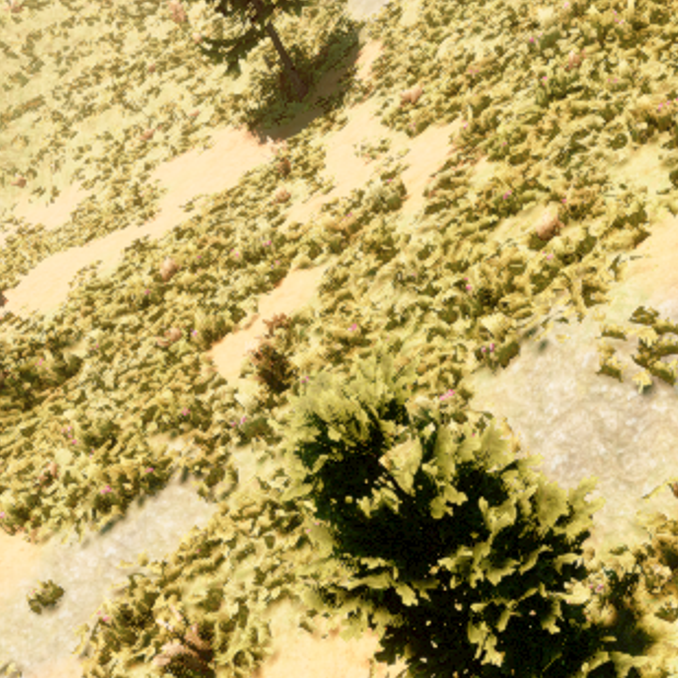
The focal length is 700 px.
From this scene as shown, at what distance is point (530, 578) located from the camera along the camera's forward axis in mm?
3401

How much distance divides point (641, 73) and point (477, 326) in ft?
13.3

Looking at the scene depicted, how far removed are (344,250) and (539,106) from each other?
3461mm

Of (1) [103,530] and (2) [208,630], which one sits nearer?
(2) [208,630]

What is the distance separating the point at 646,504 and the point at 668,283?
7.19 feet

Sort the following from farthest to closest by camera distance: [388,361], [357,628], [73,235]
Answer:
[73,235] → [357,628] → [388,361]

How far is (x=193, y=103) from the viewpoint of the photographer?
2188 centimetres

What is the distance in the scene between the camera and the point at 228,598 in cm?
796

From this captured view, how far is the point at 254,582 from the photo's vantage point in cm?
789

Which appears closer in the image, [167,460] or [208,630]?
[208,630]

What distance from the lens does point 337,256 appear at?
11.4m

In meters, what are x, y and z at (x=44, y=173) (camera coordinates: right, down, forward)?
(-8.69, -4.63, 24.16)

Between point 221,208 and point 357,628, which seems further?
point 221,208

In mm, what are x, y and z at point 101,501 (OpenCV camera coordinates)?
(-3196, 2294, 9841)

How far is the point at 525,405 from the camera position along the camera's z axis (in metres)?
7.07

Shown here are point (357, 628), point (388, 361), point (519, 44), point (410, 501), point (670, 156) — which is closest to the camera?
point (388, 361)

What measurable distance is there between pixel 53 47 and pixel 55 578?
20.6 meters

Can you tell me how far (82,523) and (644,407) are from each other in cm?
750

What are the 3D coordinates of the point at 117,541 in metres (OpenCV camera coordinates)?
(-2.91, 2.74, 9.43)

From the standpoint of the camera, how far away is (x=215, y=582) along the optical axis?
8.32 meters

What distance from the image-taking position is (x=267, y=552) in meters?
8.17

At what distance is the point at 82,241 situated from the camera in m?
18.3

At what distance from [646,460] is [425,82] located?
1060cm
